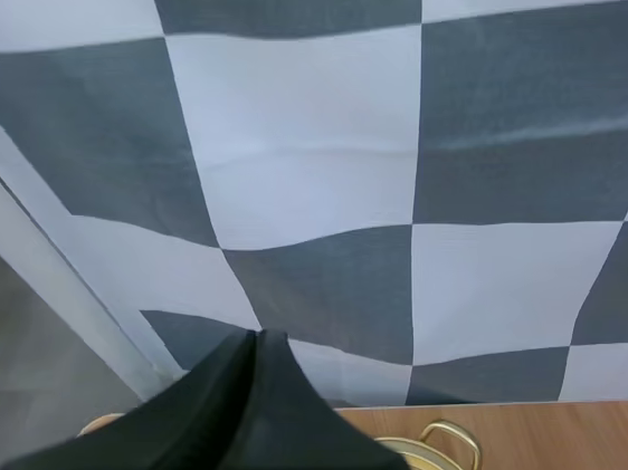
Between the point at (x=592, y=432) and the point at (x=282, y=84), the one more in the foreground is the point at (x=282, y=84).
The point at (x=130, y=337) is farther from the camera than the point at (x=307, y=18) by 28.3 cm.
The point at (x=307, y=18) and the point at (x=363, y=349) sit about 32.3 cm from each other.
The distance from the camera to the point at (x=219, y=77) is 28.5 cm.
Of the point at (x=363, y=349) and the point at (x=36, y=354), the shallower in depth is the point at (x=363, y=349).
